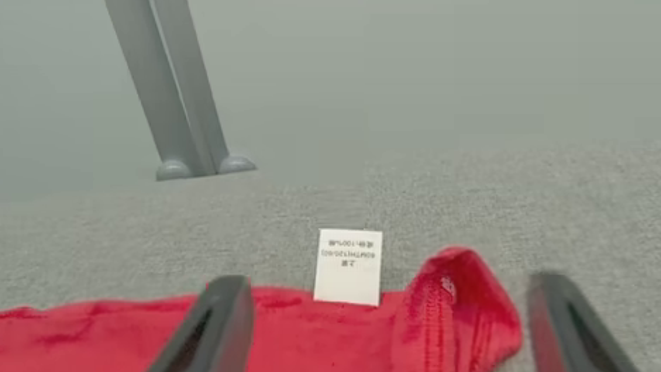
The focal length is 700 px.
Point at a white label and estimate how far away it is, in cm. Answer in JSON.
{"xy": [347, 267], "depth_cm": 28.2}
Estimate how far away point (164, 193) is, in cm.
41.5
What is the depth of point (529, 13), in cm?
64.7
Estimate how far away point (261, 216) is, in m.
0.367
